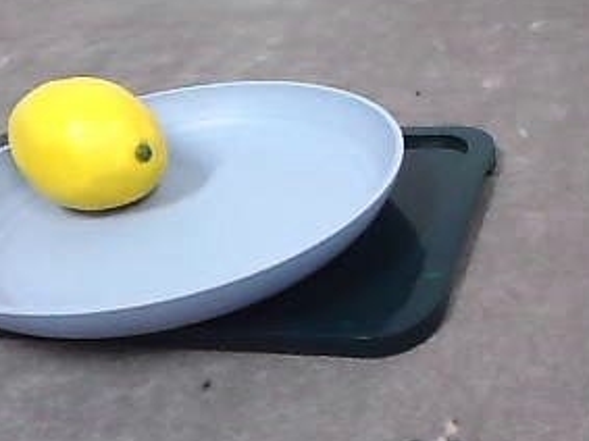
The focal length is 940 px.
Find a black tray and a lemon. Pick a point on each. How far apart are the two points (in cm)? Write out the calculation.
Black tray: pixel (377, 298), depth ≈ 34.6 cm
Lemon: pixel (86, 140), depth ≈ 38.4 cm
Offset across the image ≈ 13.7 cm
Depth offset = 38.4 - 34.6 = 3.8 cm
Distance = √(offset across the image² + depth offset²) = √(13.7² + 3.8²) = 14.2 cm
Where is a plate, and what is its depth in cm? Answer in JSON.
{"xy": [279, 173], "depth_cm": 42.2}
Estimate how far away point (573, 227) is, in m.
0.380
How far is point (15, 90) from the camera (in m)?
0.568
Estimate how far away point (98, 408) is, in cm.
32.3
